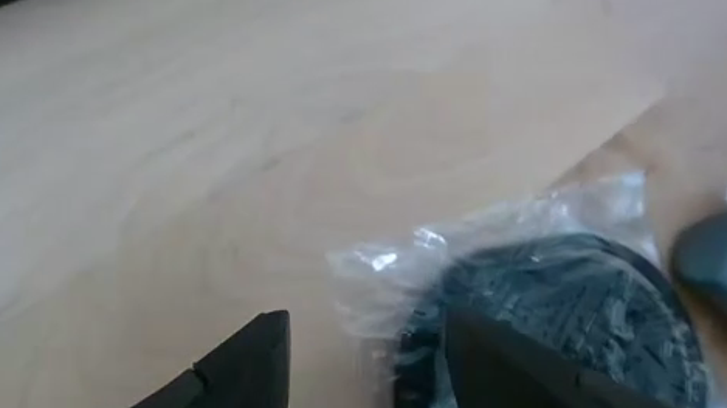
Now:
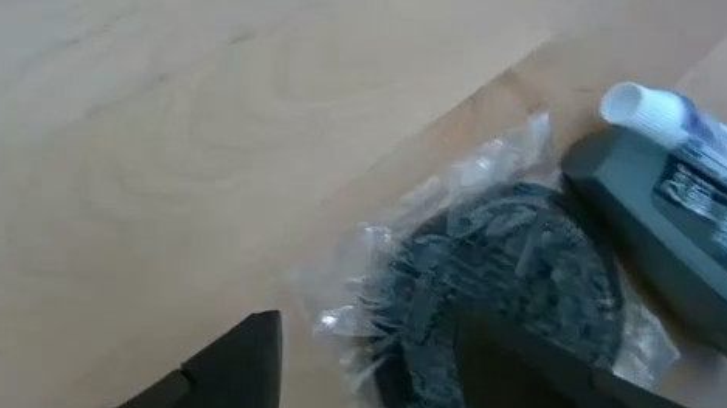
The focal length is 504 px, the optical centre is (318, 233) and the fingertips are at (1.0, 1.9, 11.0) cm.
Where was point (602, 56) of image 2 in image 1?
[718, 116]
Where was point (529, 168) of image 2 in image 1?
[614, 224]
